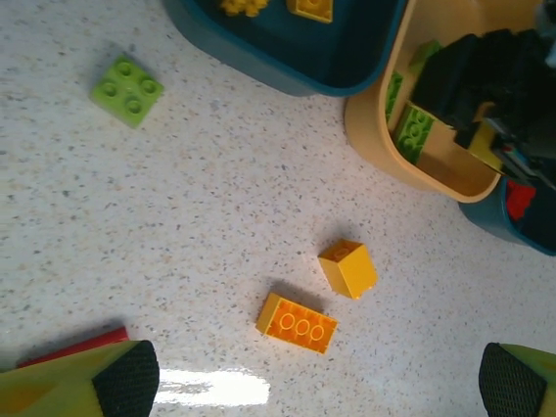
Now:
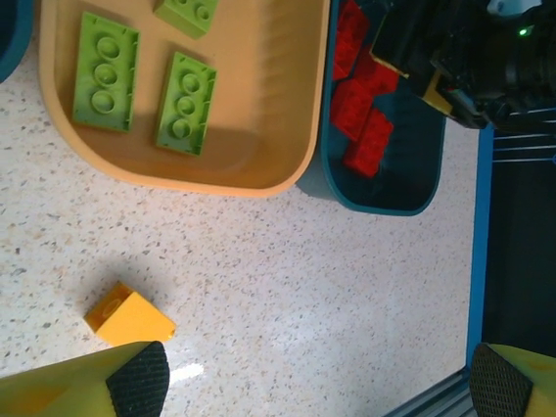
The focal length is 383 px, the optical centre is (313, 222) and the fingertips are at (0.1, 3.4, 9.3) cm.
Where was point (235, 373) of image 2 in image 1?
[387, 343]
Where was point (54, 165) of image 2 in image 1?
[332, 149]
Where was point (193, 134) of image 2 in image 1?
[412, 151]
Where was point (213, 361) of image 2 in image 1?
[377, 326]
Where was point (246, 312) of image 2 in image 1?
[405, 297]
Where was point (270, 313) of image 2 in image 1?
[420, 305]
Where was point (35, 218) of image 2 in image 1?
[314, 179]
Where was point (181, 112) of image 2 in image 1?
[410, 134]
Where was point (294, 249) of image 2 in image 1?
[446, 259]
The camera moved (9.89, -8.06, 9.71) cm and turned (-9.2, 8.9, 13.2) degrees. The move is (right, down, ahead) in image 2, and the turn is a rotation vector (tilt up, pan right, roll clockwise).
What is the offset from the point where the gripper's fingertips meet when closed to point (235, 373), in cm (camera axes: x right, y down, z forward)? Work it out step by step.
Match in image 1: (387, 343)
Lens distortion: small
Corrected for the turn = (387, 343) rotated by (9.2, -8.9, -13.2) degrees = (343, 265)
Shift in x = 343 - 235 = 108 px
Pixels from centre = 343 - 313 = 30 px
Depth = (focal length * move right - pixels from centre * move ahead) / shift = (383 * 9.89 - 30 * 9.71) / 108 = (3787.87 - 291.3) / 108 = 3496.57 / 108 = 32.4 cm
Right of the camera = (x - centre x) * depth / focal length = (235 - 313) * 32.4 / 383 = -6.6 cm
Down from the camera = (y - centre y) * depth / focal length = (373 - 222) * 32.4 / 383 = 12.8 cm
Offset = (right, down, depth) - fingertips = (-6.6, 12.8, 32.4) - (0.1, 3.4, 9.3) = (-6.7, 9.4, 23.1) cm
Would closing now pinch that exact spot? no
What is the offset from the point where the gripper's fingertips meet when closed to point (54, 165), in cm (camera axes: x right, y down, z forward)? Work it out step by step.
Match in image 1: (332, 149)
Lens distortion: small
Corrected for the turn = (332, 149) rotated by (9.2, -8.9, -13.2) degrees = (247, 87)
Shift in x = 247 - 54 = 193 px
Pixels from centre = 247 - 313 = -66 px
Depth = (focal length * move right - pixels from centre * move ahead) / shift = (383 * 9.89 - (-66) * 9.71) / 193 = (3787.87 - (-640.86)) / 193 = 4428.73 / 193 = 22.9 cm
Right of the camera ≈ -15.7 cm
Down from the camera ≈ -3.5 cm
Offset = (right, down, depth) - fingertips = (-15.7, -3.5, 22.9) - (0.1, 3.4, 9.3) = (-15.8, -6.9, 13.6) cm
Would closing now pinch that exact spot? no
